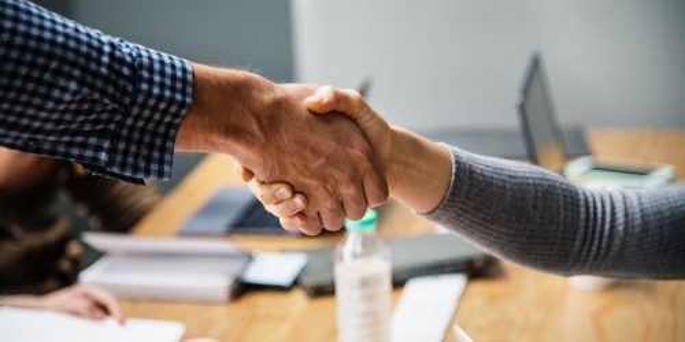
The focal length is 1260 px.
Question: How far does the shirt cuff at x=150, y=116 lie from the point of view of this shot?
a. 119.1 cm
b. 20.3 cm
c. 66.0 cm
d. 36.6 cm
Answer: a

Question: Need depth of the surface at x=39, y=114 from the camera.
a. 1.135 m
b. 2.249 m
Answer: a

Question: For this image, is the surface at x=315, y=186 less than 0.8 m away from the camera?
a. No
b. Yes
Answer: a

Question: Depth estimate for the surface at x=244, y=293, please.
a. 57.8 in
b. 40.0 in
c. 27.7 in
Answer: a

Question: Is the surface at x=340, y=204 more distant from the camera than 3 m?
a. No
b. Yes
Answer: a

